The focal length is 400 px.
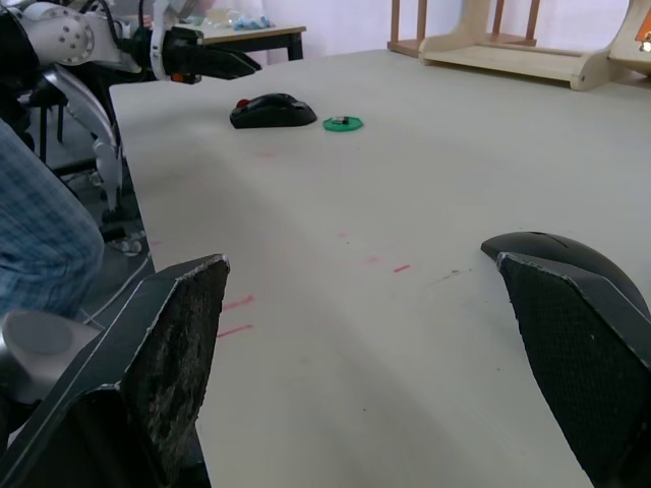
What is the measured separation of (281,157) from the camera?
0.425m

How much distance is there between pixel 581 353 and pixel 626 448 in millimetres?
15

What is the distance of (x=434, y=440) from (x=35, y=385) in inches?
14.95

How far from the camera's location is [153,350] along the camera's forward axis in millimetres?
62

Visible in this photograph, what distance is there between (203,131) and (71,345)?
28.6cm

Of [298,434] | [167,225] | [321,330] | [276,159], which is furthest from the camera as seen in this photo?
[276,159]

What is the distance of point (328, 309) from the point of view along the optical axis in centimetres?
22.6

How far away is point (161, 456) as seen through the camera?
63 mm

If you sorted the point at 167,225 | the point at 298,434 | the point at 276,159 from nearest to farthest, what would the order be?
the point at 298,434 → the point at 167,225 → the point at 276,159

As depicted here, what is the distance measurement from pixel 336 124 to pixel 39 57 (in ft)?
1.079

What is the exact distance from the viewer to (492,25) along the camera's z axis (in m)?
0.921

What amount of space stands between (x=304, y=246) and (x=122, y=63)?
0.369 m

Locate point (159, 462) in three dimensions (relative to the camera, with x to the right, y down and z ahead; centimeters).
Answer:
(-2.7, 3.5, 6.2)

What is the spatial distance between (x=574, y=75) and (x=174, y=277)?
2.309 feet

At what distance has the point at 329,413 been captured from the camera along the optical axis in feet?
0.553

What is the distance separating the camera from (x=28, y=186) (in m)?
0.480

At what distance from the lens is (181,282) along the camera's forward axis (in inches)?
2.89

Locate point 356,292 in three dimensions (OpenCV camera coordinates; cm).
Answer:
(1.7, 3.1, 23.8)

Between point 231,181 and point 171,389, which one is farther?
point 231,181

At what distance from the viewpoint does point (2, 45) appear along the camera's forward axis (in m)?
0.388

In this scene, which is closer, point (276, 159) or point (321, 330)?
point (321, 330)

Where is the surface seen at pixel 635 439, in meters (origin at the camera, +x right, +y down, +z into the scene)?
(0.047, 0.031, 0.061)

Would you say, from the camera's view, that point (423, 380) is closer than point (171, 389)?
No
